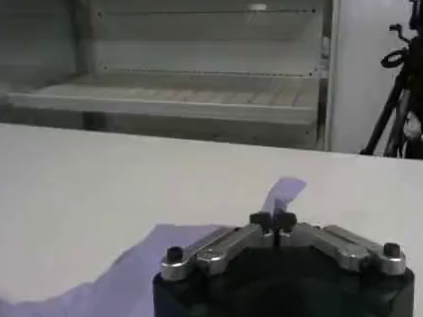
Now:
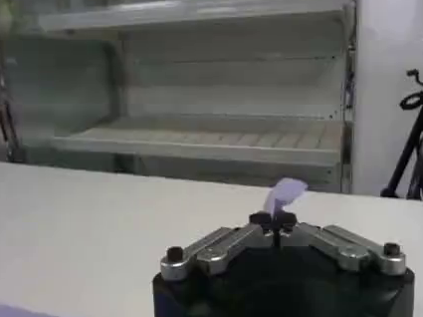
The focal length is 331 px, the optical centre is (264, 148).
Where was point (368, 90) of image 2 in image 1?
[349, 46]
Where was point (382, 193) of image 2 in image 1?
[361, 152]
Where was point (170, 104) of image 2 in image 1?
[141, 59]
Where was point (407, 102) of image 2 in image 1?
[389, 59]
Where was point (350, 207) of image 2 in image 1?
[318, 167]
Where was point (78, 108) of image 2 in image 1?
[38, 62]
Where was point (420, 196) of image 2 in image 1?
[397, 156]
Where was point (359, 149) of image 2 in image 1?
[339, 108]
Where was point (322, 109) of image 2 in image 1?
[302, 66]
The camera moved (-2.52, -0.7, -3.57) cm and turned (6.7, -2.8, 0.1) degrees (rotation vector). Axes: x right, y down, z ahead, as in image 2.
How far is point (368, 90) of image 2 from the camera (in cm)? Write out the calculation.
In image 1: (349, 46)
Lens distortion: small
Without the rotation = (349, 46) rotated by (-6.7, 2.8, -0.1) degrees = (364, 86)
Disparity in x = 364 - 368 = -4 px, too small to triangulate
Depth by eye: about 109.9 cm
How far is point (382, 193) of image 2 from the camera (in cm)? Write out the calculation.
In image 1: (361, 152)
Lens distortion: small
Without the rotation = (361, 152) rotated by (-6.7, 2.8, -0.1) degrees = (380, 191)
Disparity in x = 380 - 382 = -2 px, too small to triangulate
Depth by eye: about 117.2 cm
